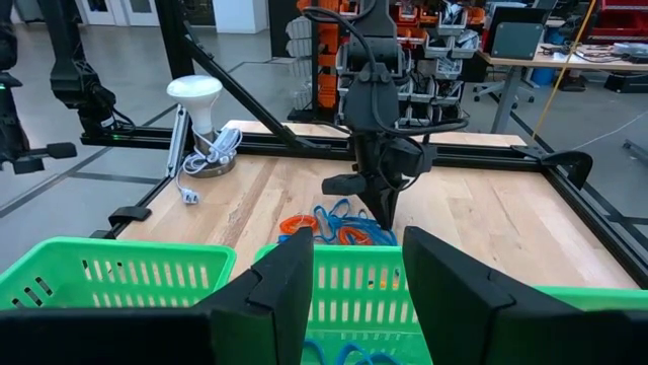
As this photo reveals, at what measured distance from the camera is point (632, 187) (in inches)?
86.45

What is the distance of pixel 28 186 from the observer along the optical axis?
210.7 centimetres

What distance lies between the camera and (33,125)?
109.48 inches

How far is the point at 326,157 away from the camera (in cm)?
68.7

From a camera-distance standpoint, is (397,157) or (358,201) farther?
(358,201)

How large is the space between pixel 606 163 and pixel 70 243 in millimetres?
3234

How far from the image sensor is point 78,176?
2.205 meters

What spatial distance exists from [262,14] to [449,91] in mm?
4007

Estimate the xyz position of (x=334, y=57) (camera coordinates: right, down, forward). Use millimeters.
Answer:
(71, -974, 2501)

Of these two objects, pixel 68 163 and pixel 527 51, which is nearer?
pixel 527 51

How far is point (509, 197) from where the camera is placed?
1.890 feet

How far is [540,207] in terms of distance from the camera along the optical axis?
550mm

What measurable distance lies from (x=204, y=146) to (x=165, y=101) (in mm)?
3078

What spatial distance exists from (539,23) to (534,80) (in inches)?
91.40

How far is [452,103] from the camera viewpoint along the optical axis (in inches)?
87.90

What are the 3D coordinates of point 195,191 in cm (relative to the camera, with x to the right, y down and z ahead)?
(-23.5, 1.2, 59.0)

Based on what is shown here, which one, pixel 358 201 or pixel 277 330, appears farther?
pixel 358 201

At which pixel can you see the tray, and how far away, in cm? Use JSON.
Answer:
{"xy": [123, 266], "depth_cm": 18.6}
